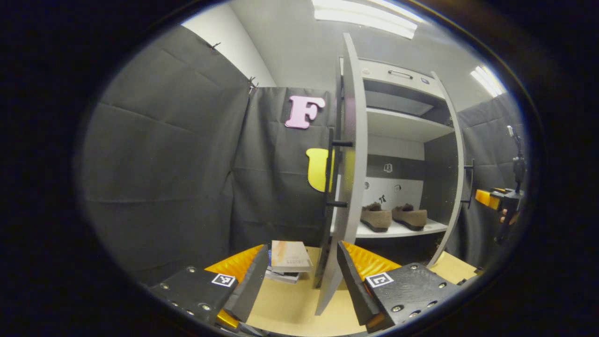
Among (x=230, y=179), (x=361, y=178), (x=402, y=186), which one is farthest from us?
(x=230, y=179)

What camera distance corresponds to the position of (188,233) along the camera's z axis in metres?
0.598

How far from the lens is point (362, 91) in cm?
19.5

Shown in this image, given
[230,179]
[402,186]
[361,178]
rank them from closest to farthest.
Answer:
1. [361,178]
2. [402,186]
3. [230,179]

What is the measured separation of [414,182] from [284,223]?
933mm

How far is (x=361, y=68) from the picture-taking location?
455 millimetres

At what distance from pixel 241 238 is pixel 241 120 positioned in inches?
42.77

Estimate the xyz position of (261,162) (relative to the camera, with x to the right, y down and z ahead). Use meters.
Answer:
(-0.278, -0.071, 1.089)

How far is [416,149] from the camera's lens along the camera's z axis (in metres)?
0.640

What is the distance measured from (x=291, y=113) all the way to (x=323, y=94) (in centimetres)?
38.7

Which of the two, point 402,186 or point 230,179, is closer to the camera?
point 402,186

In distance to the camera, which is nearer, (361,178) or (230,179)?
(361,178)

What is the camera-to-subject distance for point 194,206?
683 mm

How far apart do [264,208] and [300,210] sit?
268 mm

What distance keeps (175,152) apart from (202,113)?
325 millimetres

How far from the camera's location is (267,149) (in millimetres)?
1105

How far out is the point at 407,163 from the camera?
65.6 centimetres

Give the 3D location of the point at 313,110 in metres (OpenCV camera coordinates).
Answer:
(0.125, -0.571, 1.151)

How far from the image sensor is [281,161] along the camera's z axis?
1.095 meters

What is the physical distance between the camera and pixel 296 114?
3.839 feet

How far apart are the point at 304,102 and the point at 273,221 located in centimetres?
113.8

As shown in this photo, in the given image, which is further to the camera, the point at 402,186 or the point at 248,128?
the point at 248,128

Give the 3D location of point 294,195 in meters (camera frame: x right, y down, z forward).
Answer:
(-0.033, 0.204, 1.064)
